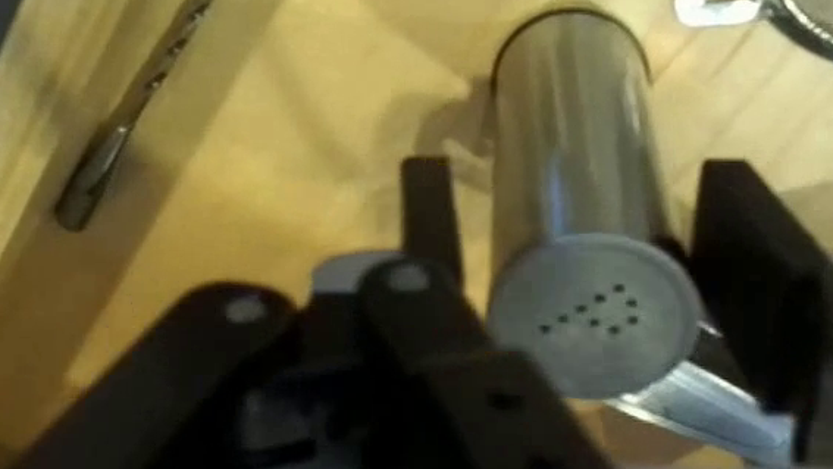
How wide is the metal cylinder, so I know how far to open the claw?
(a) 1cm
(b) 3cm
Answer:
b
